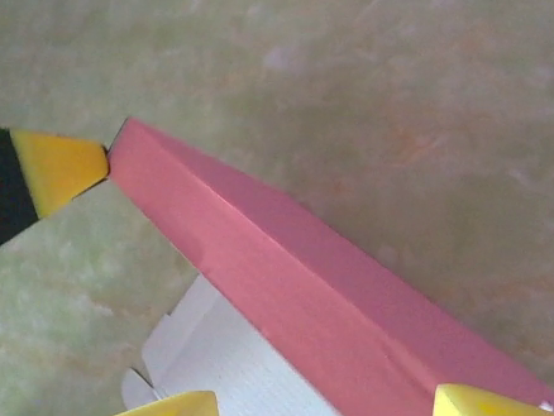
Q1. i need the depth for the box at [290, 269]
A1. 16.3 cm

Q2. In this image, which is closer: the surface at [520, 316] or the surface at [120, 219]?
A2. the surface at [520, 316]

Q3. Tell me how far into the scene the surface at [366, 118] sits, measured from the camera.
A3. 31.7 cm

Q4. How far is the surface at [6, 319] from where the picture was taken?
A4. 40.6 cm

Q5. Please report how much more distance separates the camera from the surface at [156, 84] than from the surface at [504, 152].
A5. 12.0 cm

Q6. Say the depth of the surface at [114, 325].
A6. 36.2 cm

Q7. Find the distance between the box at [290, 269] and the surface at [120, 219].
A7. 25.0 cm

